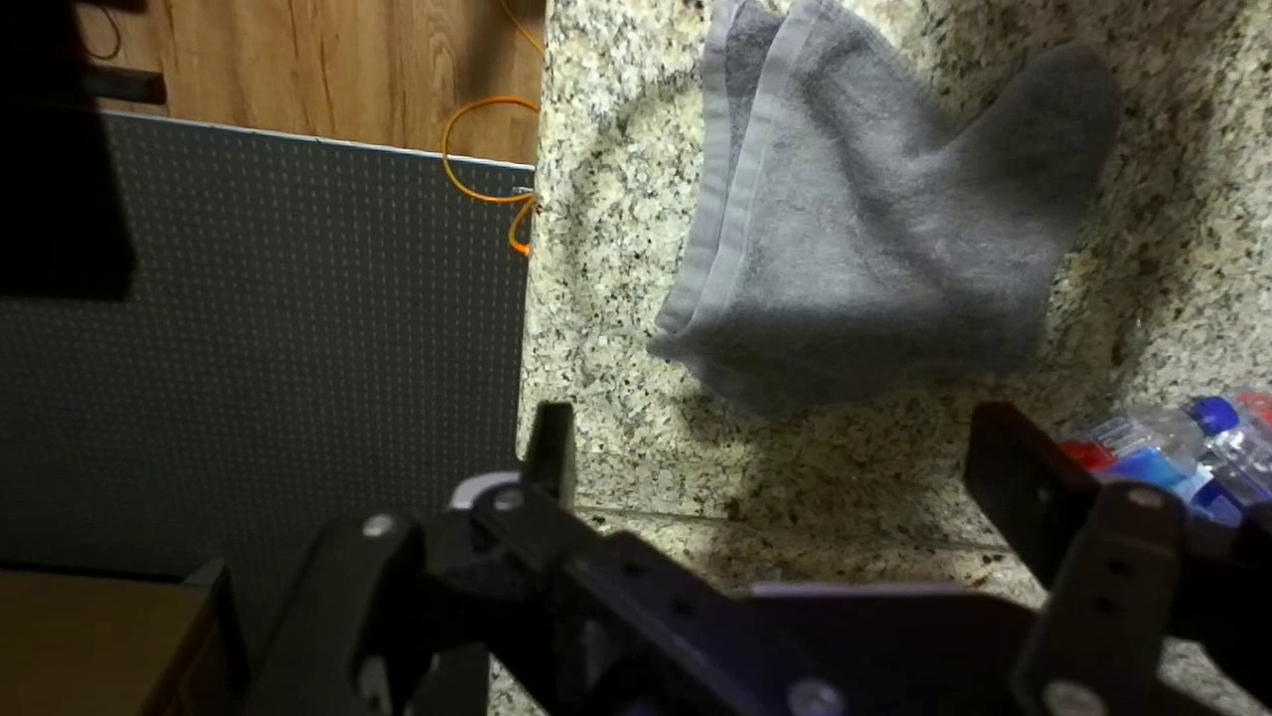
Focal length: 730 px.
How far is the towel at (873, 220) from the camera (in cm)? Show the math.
True size ≈ 29.7 cm
Edges: (699, 188), (1064, 256)
Apparent size = sqrt((1064 - 699)^2 + (256 - 188)^2) = 371 px
Distance from the camera = focal length * true size / apparent size = 730 * 29.7 / 371 = 58.4 cm
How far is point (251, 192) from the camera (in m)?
1.377
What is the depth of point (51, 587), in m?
1.750
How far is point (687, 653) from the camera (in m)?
0.077
